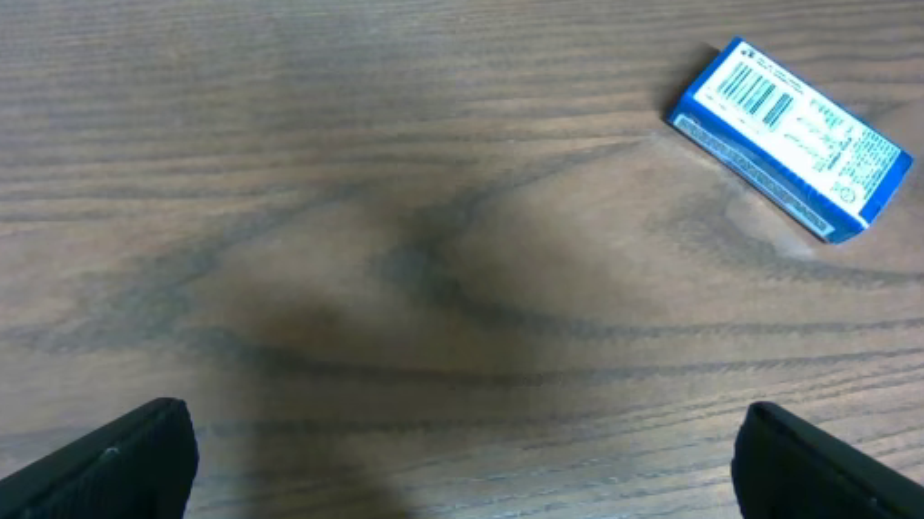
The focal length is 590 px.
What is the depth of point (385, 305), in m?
0.20
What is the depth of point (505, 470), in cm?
18.4
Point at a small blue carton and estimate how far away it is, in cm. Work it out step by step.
Location: (792, 140)
Edge pixels: (696, 79), (883, 208)
Apparent span = √((883 − 696)² + (208 − 79)²) = 227 px
True span ≈ 7.6 cm
Depth = focal length × true span / apparent span = 590 × 7.6 / 227 = 19.8 cm
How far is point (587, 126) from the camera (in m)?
0.23
